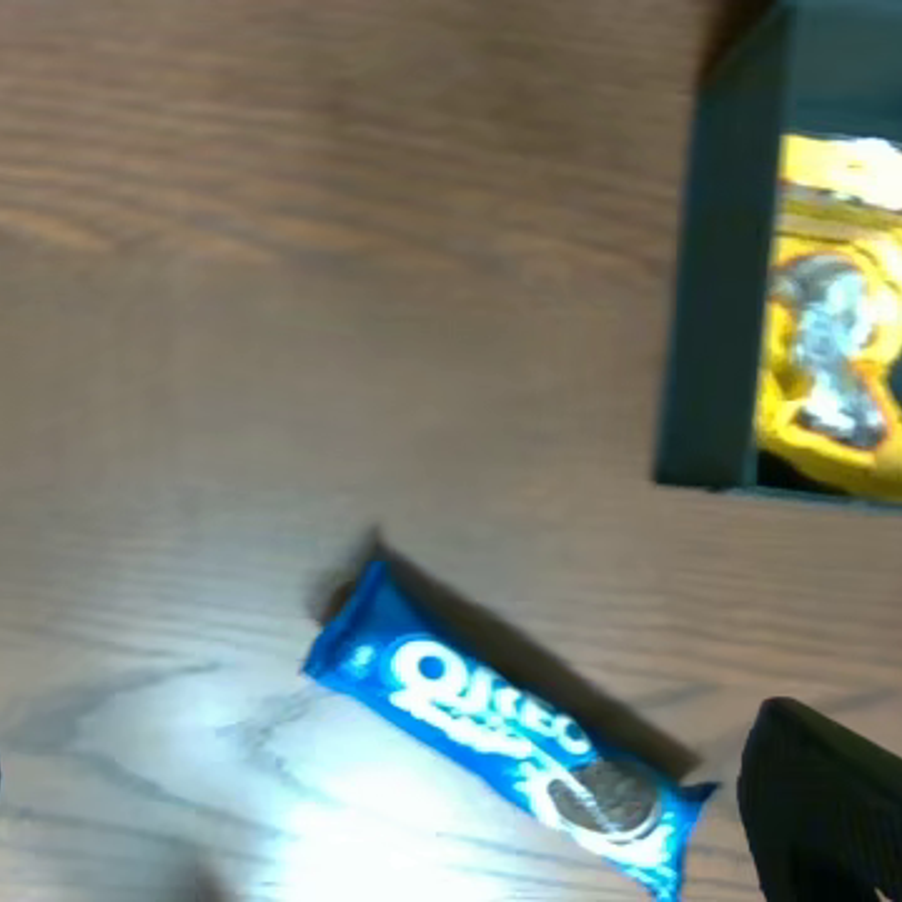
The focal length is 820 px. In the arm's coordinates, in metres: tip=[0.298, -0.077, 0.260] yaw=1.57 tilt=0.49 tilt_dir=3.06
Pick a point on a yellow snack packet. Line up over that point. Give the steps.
Yellow snack packet: at (875, 201)
Where the gripper would land: (333, 544)
Offset right in the image ≈ 0.233 m
Offset up in the image ≈ 0.151 m
Image right, in the arm's axes = (cos(yaw), sin(yaw)) = (cos(1.57), sin(1.57)) = (0.001, 1.000)
Image up, in the arm's axes = (-sin(yaw), cos(yaw)) = (-1.000, 0.001)
Move = offset right × image right + offset up × image up = 0.233 × (0.001, 1.000) + 0.151 × (-1.000, 0.001) = (-0.151, 0.233) m
Target = tip + move = (0.298, -0.077) + (-0.151, 0.233) = (0.147, 0.156) m
Length of the move = √((-0.151)² + 0.233²) = 0.278 m
Lined up before moving (within 0.02 m)? 0.278 ≥ 0.02, so no
